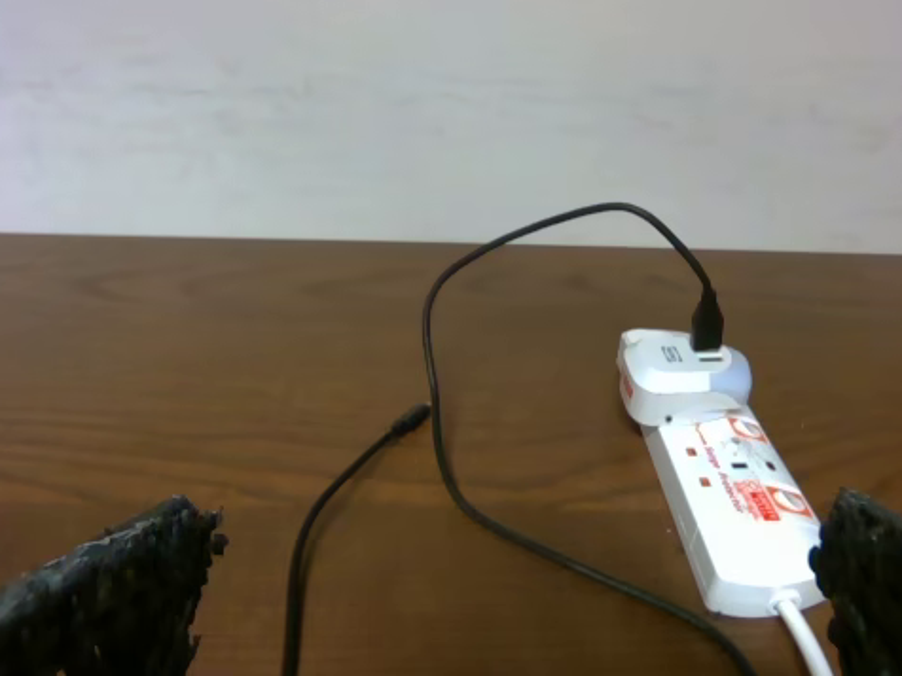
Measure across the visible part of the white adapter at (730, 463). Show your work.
Physical span ≈ 6.3 cm
Endpoints: (663, 490), (772, 447)
Apparent span = √((772 − 663)² + (490 − 447)²) = 117 px
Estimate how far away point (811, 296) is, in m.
0.544
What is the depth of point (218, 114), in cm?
54.6
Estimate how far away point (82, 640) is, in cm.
6.7
